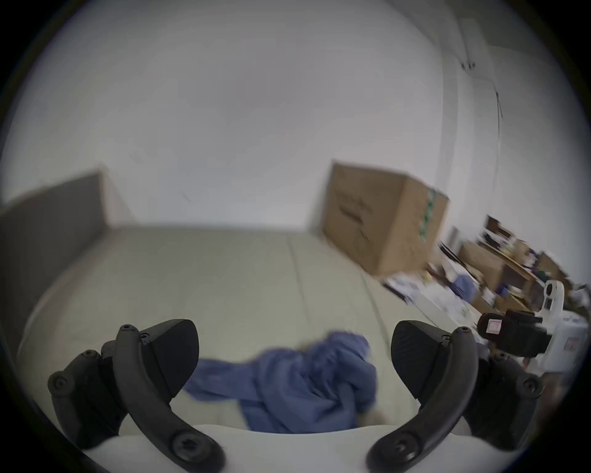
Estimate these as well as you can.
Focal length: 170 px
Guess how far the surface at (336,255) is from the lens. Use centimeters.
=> 99.6cm
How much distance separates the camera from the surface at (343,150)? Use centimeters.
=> 110.8cm
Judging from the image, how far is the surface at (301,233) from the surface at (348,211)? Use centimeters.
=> 38.2cm
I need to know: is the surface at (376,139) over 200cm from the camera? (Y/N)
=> N
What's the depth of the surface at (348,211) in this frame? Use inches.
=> 39.8in
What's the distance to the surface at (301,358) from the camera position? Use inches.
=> 14.2in
